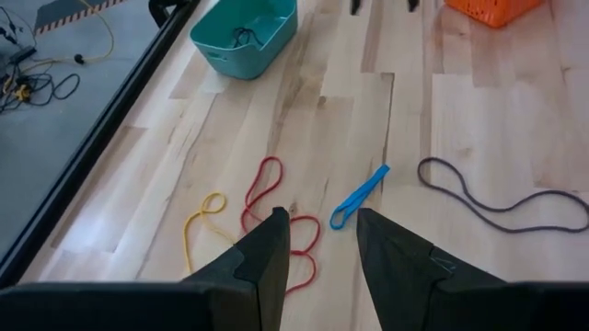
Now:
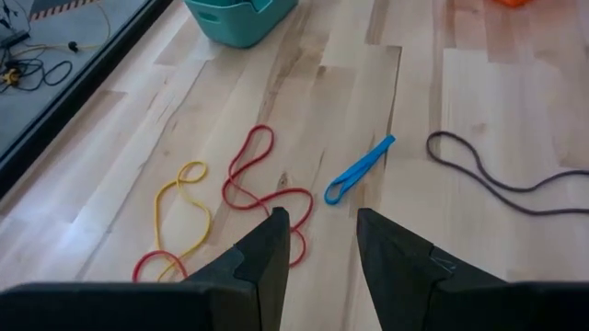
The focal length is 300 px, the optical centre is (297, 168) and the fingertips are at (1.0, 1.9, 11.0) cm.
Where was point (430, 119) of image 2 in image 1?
[421, 146]
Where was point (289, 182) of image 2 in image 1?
[298, 210]
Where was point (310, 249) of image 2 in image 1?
[319, 271]
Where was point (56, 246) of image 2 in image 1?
[103, 274]
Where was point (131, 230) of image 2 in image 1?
[165, 257]
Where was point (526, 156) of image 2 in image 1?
[506, 178]
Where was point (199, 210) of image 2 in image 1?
[222, 237]
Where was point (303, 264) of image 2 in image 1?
[313, 285]
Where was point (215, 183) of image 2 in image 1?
[234, 213]
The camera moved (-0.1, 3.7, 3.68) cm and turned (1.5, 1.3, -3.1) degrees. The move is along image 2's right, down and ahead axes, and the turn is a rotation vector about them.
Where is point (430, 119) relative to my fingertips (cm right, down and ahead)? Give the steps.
Same point in image 1: (421, 146)
Lens distortion: small
Without the rotation = (421, 146) rotated by (-1.5, -1.3, 3.1) degrees = (414, 161)
Parallax in y = 161 − 119 = 42 px
Pixels from centre = 161 − 168 = -7 px
Depth = (focal length × move down − pixels from centre × move ahead) ÷ parallax = (300 × 3.7 − (-7) × 3.68) ÷ 42 = (1110 − (-25.76)) ÷ 42 = 1135.76 ÷ 42 = 27.0 cm
Right of the camera = (x − centre x) × depth ÷ focal length = (430 − 297) × 27.0 ÷ 300 = 12.0 cm
Down from the camera = (y − centre y) × depth ÷ focal length = (119 − 168) × 27.0 ÷ 300 = -4.4 cm
From the fingertips = (right, down, depth) − fingertips = (12.0, -4.4, 27.0) − (1.0, 1.9, 11.0) = (11.0, -6.3, 16.0) cm
Between the fingers? no
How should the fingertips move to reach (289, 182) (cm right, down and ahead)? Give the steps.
Same point in image 1: (298, 210)
Lens distortion: small
Without the rotation = (298, 210) rotated by (-1.5, -1.3, 3.1) degrees = (289, 218)
Parallax in y = 218 − 182 = 36 px
Pixels from centre = 218 − 168 = 50 px
Depth = (focal length × move down − pixels from centre × move ahead) ÷ parallax = (300 × 3.7 − 50 × 3.68) ÷ 36 = (1110 − 184) ÷ 36 = 926 ÷ 36 = 25.7 cm
Right of the camera = (x − centre x) × depth ÷ focal length = (289 − 297) × 25.7 ÷ 300 = -0.7 cm
Down from the camera = (y − centre y) × depth ÷ focal length = (182 − 168) × 25.7 ÷ 300 = 1.2 cm
From the fingertips = (right, down, depth) − fingertips = (-0.7, 1.2, 25.7) − (1.0, 1.9, 11.0) = (-1.7, -0.7, 14.7) cm
Between the fingers? no
